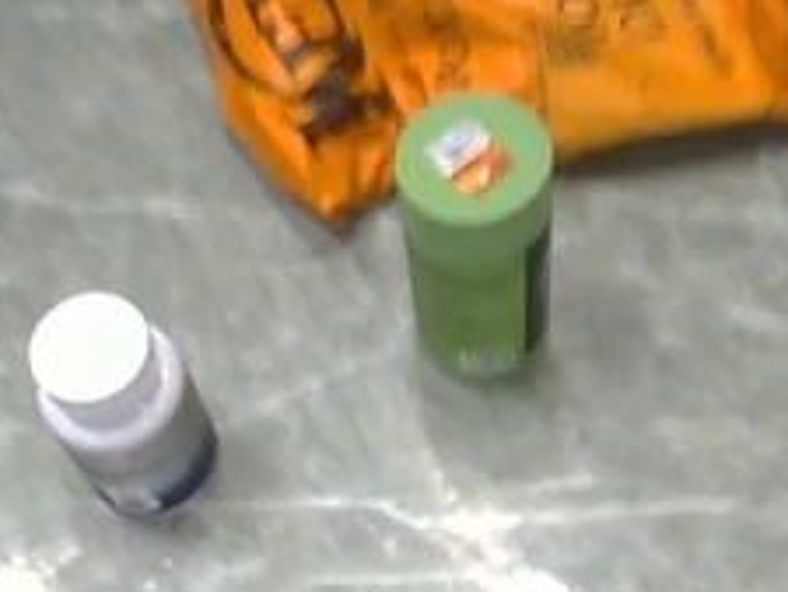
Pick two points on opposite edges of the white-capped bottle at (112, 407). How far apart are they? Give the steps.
Actual size ≈ 4.7 cm
Endpoints: (56, 436), (185, 372)
Apparent size = √((185 − 56)² + (436 − 372)²) = 144 px
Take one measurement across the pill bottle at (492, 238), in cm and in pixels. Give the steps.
Actual size ≈ 4.6 cm
Endpoints: (404, 238), (548, 238)
Apparent size = 548 − 404 = 144 px
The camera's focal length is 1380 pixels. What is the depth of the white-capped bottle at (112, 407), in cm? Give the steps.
Depth = focal length × actual size ÷ apparent size = 1380 × 4.7 ÷ 144 = 45.0 cm
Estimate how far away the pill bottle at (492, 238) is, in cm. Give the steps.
Depth = focal length × actual size ÷ apparent size = 1380 × 4.6 ÷ 144 = 44.1 cm
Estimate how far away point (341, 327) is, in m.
0.533
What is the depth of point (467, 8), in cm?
52.7
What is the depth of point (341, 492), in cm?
50.6
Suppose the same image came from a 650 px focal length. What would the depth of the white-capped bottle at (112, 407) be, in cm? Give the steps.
Depth = focal length × actual size ÷ apparent size = 650 × 4.7 ÷ 144 = 21.2 cm
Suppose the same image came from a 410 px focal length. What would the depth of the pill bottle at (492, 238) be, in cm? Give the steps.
Depth = focal length × actual size ÷ apparent size = 410 × 4.6 ÷ 144 = 13.1 cm
